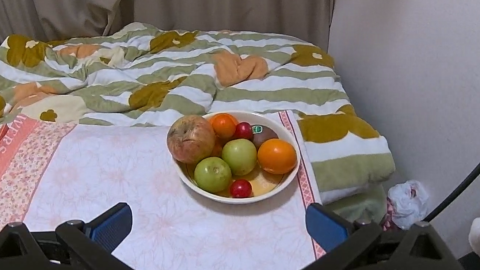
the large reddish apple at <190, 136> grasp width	6.9 cm
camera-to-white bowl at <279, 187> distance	36.9 cm
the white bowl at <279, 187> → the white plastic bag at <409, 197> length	59.9 cm
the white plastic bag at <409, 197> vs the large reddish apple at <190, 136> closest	the large reddish apple
